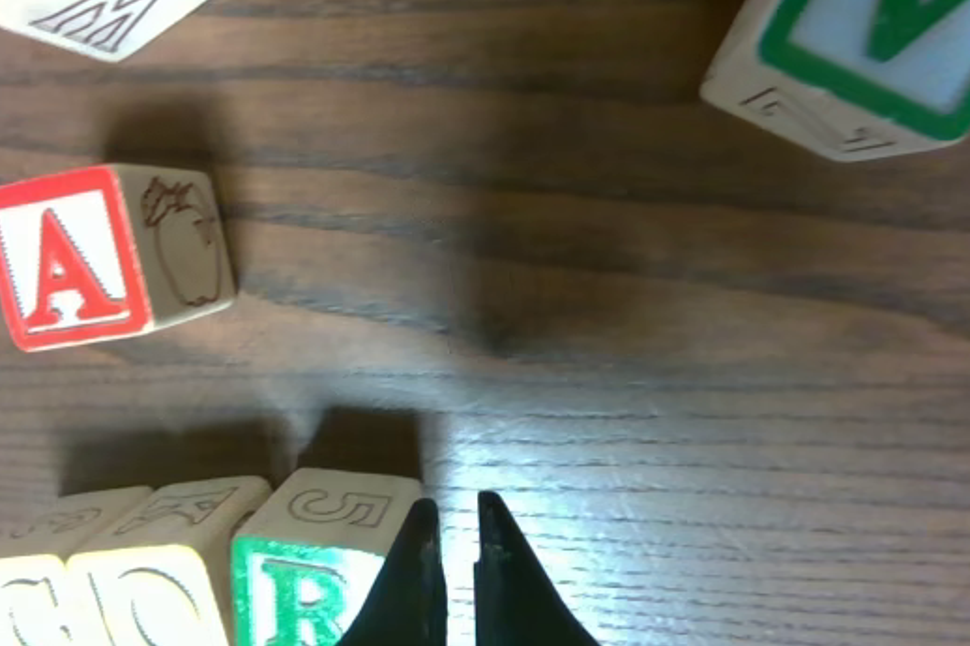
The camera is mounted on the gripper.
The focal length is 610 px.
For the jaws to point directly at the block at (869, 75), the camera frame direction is up.
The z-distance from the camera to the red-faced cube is 10.3 centimeters.
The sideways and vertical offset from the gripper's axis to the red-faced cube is 5.8 centimeters to the left and 4.1 centimeters up.
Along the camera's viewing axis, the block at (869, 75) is 7.8 centimeters out.
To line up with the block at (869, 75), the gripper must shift right.
